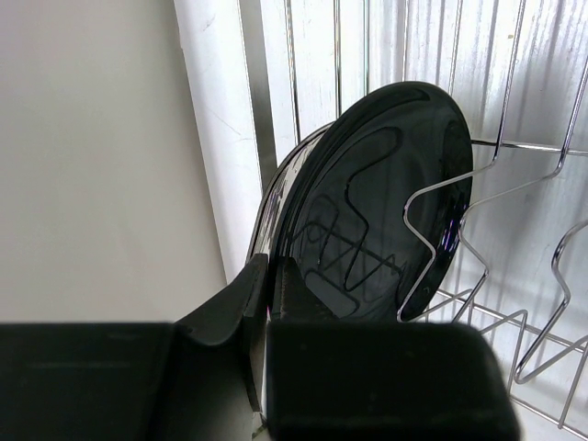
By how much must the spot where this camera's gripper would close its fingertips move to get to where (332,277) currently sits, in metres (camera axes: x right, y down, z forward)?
(0.027, 0.009, 0.022)

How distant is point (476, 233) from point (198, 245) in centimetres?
39.1

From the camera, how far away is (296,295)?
9.9 centimetres

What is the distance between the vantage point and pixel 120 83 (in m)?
0.412

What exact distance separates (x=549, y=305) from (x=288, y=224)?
0.192m

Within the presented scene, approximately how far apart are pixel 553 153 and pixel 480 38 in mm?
77

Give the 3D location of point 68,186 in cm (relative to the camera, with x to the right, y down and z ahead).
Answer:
(-24.5, -4.2, 40.0)

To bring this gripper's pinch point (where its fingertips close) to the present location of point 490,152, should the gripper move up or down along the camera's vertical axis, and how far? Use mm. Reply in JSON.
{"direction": "up", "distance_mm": 60}

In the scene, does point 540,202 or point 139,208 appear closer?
point 540,202

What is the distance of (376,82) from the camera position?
0.260 metres

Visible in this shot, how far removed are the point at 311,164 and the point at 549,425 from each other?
0.267 metres

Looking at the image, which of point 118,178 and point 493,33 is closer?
point 493,33

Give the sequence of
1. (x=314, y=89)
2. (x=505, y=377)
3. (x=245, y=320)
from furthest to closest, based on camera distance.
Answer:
(x=314, y=89) > (x=245, y=320) > (x=505, y=377)

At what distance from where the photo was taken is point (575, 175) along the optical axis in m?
0.192

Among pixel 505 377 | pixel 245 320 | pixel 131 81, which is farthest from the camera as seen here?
pixel 131 81

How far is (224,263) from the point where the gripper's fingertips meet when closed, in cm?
42.5

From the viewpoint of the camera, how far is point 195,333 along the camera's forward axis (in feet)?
0.234

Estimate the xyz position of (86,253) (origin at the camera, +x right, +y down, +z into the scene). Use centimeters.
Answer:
(-24.1, 3.5, 43.1)

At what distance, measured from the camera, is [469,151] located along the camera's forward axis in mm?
188

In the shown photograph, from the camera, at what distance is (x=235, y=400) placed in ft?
0.221

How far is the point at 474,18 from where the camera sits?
0.663ft

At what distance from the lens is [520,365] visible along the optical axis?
0.251 metres

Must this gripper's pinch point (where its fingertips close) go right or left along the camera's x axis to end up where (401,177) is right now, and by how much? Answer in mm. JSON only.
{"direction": "right", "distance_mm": 60}

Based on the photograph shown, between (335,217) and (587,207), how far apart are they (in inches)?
5.71

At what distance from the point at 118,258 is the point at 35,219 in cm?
10.4

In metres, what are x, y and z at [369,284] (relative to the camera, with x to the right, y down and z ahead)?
(0.042, 0.031, 0.185)

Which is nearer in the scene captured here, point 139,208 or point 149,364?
point 149,364
